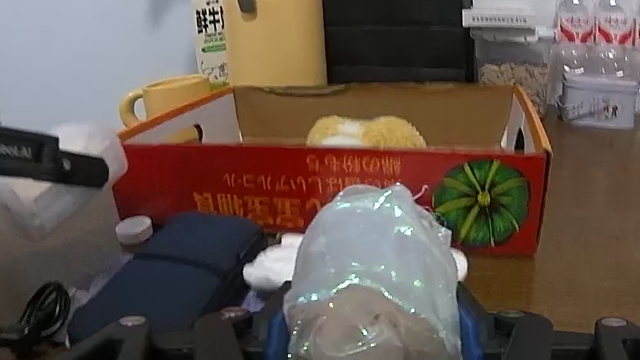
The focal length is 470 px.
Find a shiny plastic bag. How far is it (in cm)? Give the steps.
Location: (371, 302)
Opposite edges: (284, 305), (455, 296)
Apparent size = sqrt((455 - 284)^2 + (305 - 296)^2) = 171 px
Physical size ≈ 4.3 cm
Distance from the camera = focal length * physical size / apparent size = 470 * 4.3 / 171 = 11.8 cm
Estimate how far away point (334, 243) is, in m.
0.122
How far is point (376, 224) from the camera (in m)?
0.124
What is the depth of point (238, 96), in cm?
52.5
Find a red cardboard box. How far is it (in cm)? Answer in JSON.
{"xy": [252, 166], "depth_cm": 29.6}
